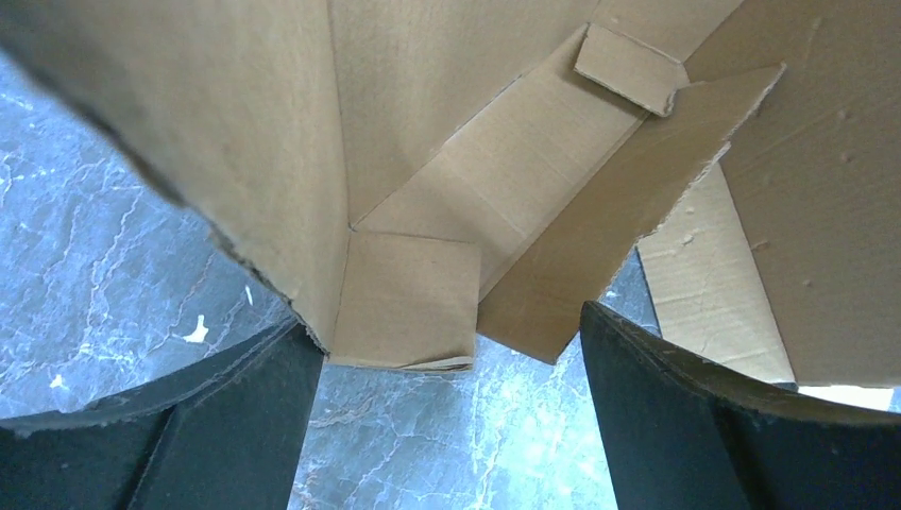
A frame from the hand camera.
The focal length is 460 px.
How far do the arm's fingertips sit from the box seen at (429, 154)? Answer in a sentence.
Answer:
The distance from the fingertips to the box seen at (429, 154) is 82 mm.
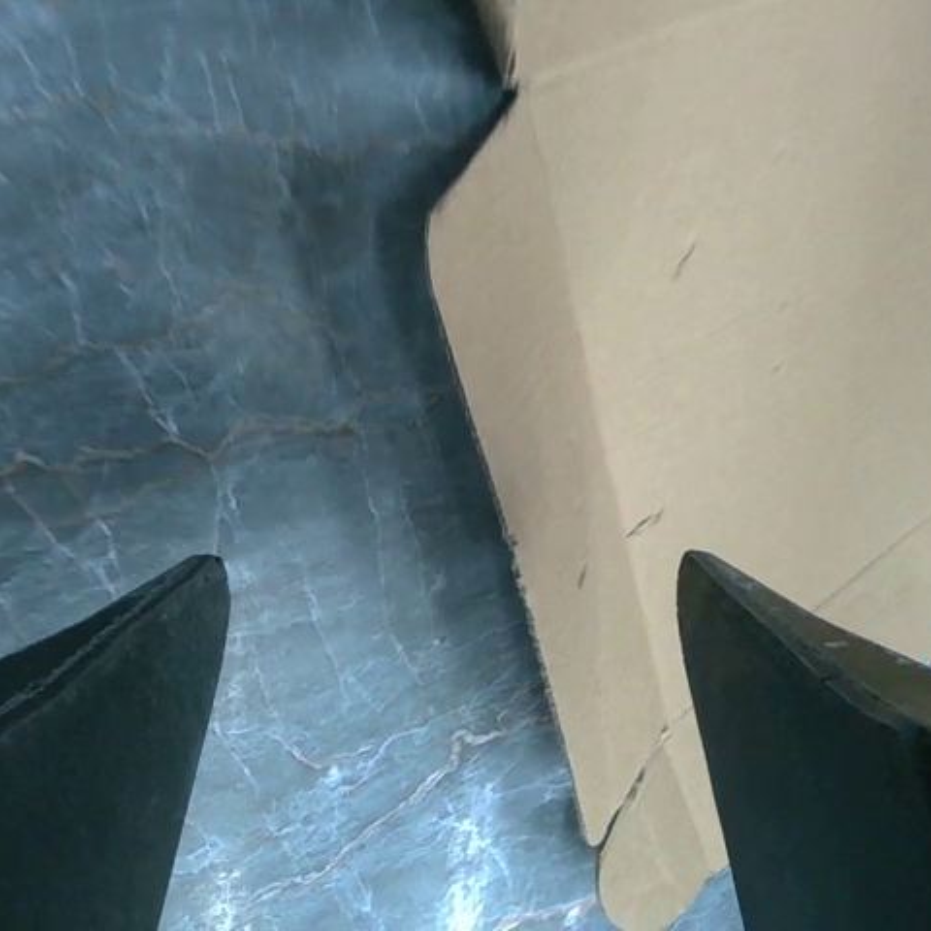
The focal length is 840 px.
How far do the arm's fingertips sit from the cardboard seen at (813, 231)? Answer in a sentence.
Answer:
The distance from the fingertips to the cardboard seen at (813, 231) is 160 mm.
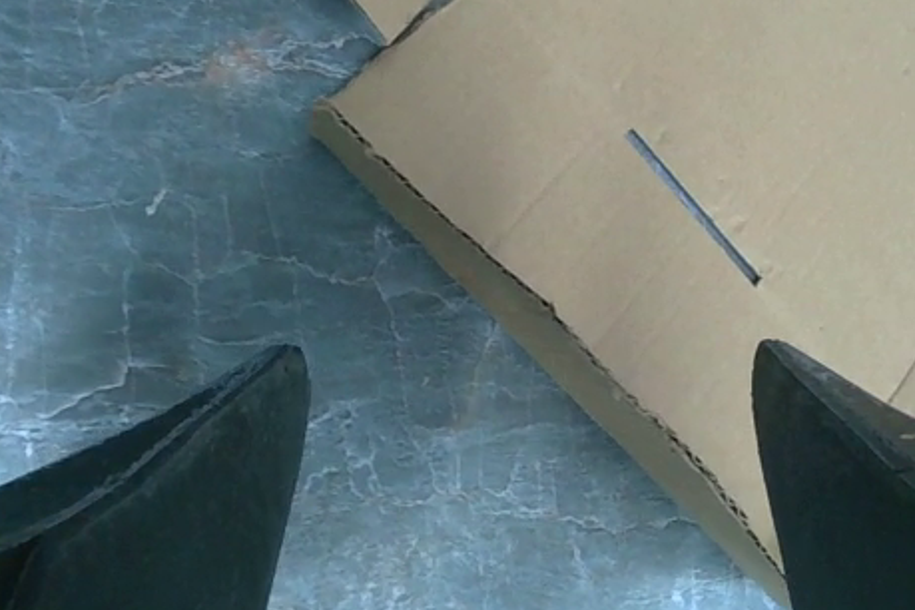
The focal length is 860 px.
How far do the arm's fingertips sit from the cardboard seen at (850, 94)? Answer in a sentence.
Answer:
The distance from the fingertips to the cardboard seen at (850, 94) is 180 mm.
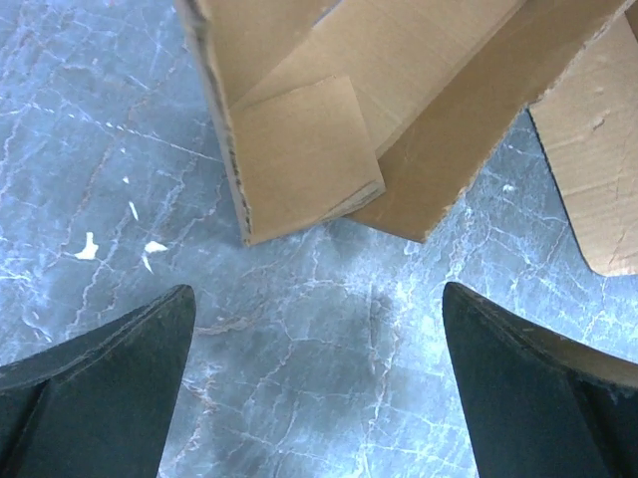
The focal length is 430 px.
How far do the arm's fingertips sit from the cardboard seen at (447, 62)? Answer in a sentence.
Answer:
The distance from the fingertips to the cardboard seen at (447, 62) is 127 mm.
